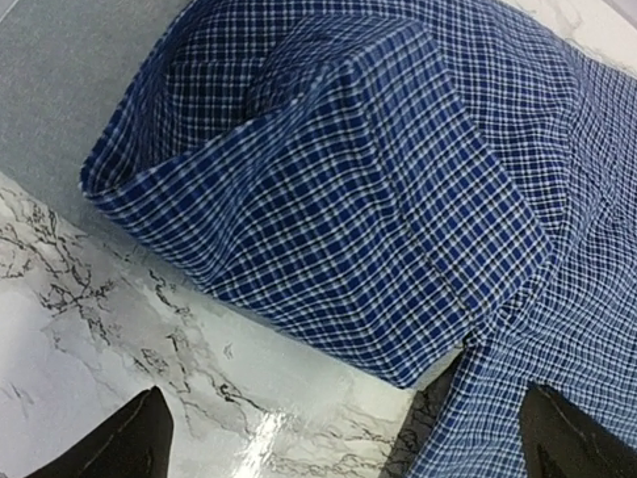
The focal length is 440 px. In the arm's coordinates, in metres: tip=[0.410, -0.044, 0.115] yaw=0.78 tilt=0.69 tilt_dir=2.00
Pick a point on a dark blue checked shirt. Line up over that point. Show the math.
Dark blue checked shirt: at (369, 156)
Spot straight below the gripper: (283, 351)
Error right in the image ≈ 0.019 m
Error up in the image ≈ 0.073 m
Image right, in the arm's axes = (cos(yaw), sin(yaw)) = (cos(0.78), sin(0.78)) = (0.711, 0.703)
Image up, in the arm's axes = (-sin(yaw), cos(yaw)) = (-0.703, 0.711)
Move = error right × image right + error up × image up = 0.019 × (0.711, 0.703) + 0.073 × (-0.703, 0.711) = (-0.038, 0.065) m
Target = tip + move = (0.410, -0.044) + (-0.038, 0.065) = (0.372, 0.021) m
Length of the move = √((-0.038)² + 0.065²) = 0.075 m
Lined up before the move (within 0.02 m)? 0.075 ≥ 0.02, so no
